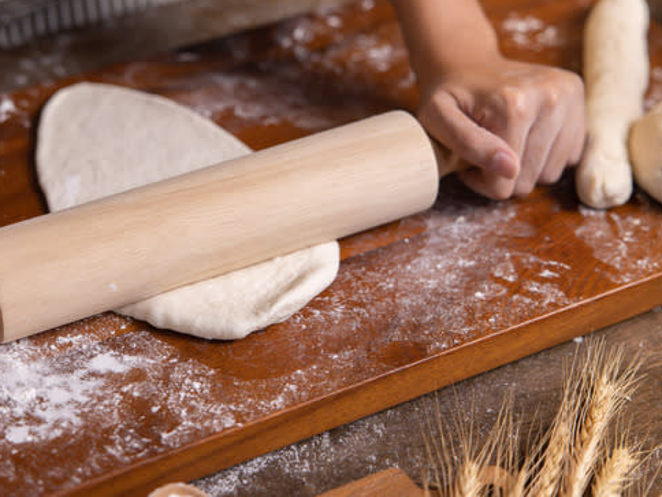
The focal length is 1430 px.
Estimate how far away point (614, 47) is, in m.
0.835
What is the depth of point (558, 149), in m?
0.754
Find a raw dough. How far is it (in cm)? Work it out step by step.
Location: (153, 152)
Edges: (58, 92), (285, 316)
Apparent size = √((285 - 58)² + (316 - 92)²) = 319 px
True size ≈ 17.2 cm
Distance from the camera = focal length × true size / apparent size = 1430 × 17.2 / 319 = 77.1 cm
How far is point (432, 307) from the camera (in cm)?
69.4
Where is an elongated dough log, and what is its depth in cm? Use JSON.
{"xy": [612, 92], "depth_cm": 80.0}
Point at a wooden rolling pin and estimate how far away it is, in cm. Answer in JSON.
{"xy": [197, 226], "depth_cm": 68.8}
